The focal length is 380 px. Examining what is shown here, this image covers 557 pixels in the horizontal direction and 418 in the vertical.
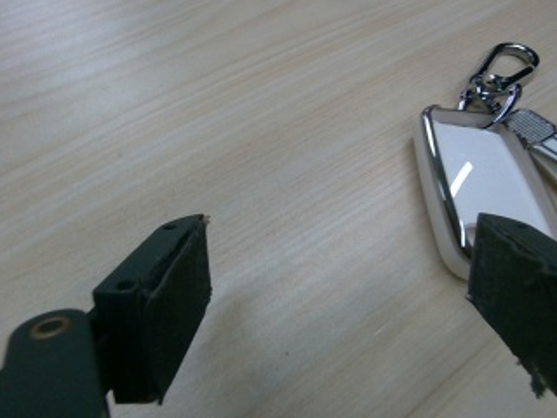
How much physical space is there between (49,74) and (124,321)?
0.146m

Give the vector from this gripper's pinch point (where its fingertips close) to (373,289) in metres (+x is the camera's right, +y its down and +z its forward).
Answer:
(0.010, 0.018, 0.005)

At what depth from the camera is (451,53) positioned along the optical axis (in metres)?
0.168

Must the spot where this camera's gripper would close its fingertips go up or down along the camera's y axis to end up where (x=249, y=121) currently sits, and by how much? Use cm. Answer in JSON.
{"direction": "up", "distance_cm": 4.3}

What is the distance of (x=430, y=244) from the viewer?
0.124 m

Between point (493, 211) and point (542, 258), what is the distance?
62mm

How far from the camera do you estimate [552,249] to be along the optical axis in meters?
0.068

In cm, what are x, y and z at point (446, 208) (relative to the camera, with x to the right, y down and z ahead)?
(5.7, 0.0, 12.3)

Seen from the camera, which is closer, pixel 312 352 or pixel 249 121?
pixel 312 352

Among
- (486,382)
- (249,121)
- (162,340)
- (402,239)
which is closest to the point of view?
(162,340)

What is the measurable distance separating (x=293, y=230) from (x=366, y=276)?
0.029 meters

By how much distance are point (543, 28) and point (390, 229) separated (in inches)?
5.57

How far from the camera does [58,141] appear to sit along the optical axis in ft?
0.493

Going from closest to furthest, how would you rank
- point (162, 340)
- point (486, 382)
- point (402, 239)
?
point (162, 340) → point (486, 382) → point (402, 239)

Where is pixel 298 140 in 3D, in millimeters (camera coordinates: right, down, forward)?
(8, -27, 147)

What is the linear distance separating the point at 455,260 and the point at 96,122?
142 mm

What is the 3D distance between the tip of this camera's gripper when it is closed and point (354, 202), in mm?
24

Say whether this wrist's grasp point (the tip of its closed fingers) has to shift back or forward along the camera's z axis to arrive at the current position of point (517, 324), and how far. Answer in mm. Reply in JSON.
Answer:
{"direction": "back", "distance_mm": 40}

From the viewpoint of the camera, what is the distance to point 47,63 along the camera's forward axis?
0.562 feet

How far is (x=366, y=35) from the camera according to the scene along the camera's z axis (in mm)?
175

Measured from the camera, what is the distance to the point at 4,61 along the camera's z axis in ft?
0.565

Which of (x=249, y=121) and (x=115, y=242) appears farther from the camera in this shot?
(x=249, y=121)

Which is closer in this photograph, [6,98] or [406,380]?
[406,380]

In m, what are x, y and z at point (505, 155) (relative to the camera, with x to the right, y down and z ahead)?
(0.085, -0.020, 0.134)

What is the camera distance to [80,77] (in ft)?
0.546

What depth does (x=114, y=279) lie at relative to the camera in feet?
0.224

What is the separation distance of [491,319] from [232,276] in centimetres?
7.5
